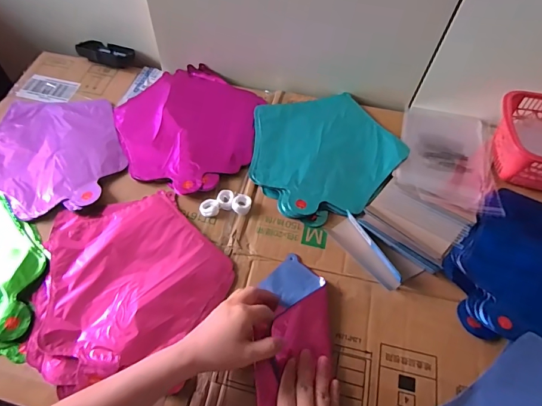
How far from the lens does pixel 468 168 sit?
63.1 cm

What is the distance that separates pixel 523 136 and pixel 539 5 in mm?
186

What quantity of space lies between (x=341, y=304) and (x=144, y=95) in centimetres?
49.7

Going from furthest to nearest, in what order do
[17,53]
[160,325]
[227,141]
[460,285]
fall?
[17,53]
[227,141]
[460,285]
[160,325]

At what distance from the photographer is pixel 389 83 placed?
2.312 ft

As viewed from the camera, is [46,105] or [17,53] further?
[17,53]

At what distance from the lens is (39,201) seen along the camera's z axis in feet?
1.776

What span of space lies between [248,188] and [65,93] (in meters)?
0.406

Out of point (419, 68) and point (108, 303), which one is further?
point (419, 68)

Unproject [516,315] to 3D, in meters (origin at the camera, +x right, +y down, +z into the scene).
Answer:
(0.313, 0.145, 0.520)

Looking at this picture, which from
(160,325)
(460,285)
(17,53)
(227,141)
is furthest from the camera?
(17,53)

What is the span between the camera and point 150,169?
585 mm

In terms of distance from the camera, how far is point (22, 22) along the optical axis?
2.973 ft

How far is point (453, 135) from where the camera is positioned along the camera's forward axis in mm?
677

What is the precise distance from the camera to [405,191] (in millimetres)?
577

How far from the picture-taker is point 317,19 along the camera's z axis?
661 millimetres

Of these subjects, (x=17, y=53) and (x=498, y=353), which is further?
(x=17, y=53)

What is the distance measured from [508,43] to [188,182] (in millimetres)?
534

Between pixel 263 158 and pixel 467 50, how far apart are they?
367mm

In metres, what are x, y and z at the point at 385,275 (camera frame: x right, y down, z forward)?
(0.148, 0.096, 0.518)

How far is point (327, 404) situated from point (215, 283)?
0.191 metres

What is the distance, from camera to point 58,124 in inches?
25.07

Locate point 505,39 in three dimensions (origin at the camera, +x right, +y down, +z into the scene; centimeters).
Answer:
(35.5, -24.9, 63.1)
